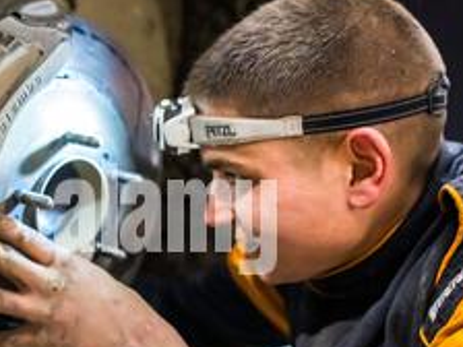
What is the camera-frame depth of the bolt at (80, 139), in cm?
81.3
